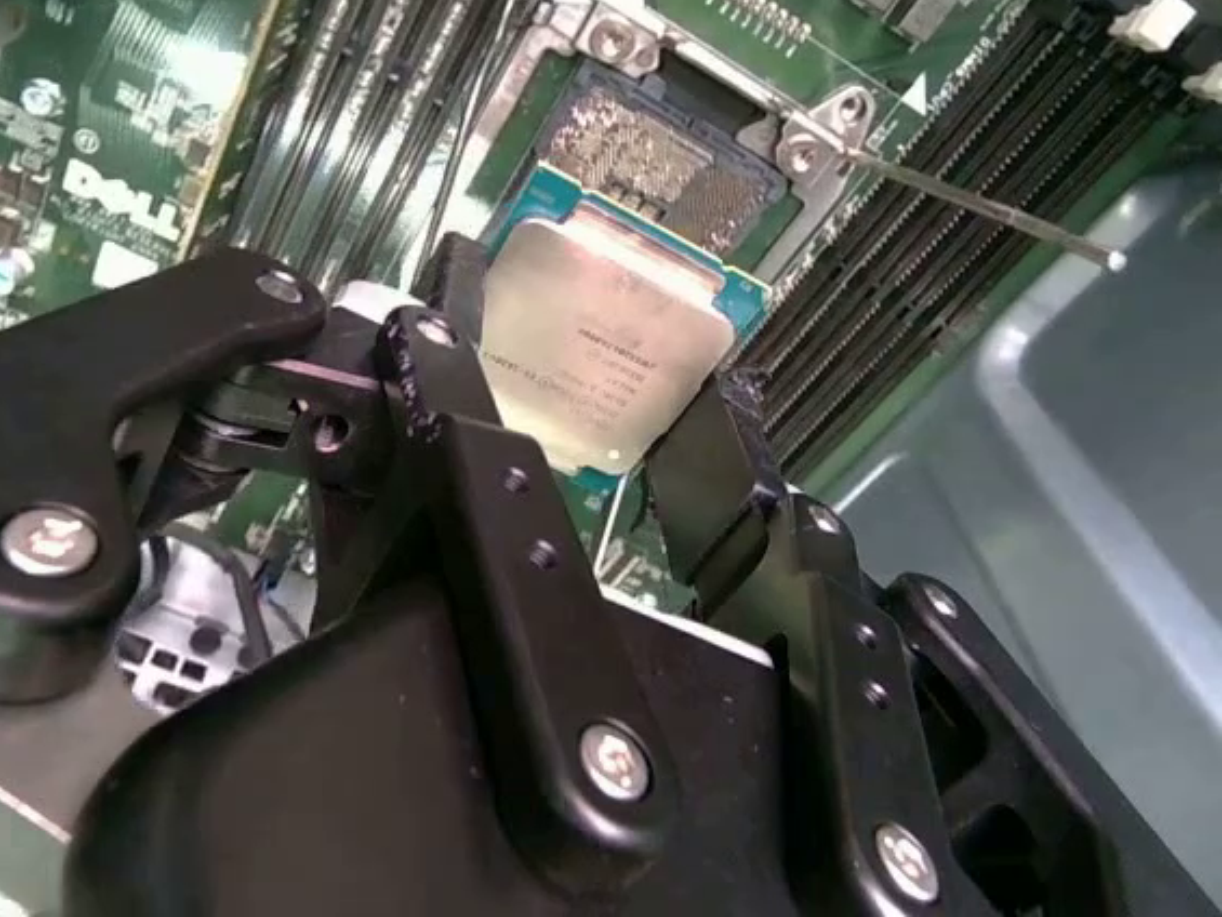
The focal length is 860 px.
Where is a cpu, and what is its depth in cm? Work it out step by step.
Location: (606, 366)
Edges: (485, 278), (695, 394)
Size in pixels = √((695 - 485)² + (394 - 278)²) = 240 px
Real size ≈ 4.2 cm
Depth = focal length × real size / size in pixels = 860 × 4.2 / 240 = 15.1 cm
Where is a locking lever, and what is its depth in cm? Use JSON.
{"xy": [985, 204], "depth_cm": 13.6}
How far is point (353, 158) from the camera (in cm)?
18.4
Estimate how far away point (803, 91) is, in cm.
17.5
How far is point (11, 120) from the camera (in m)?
0.183
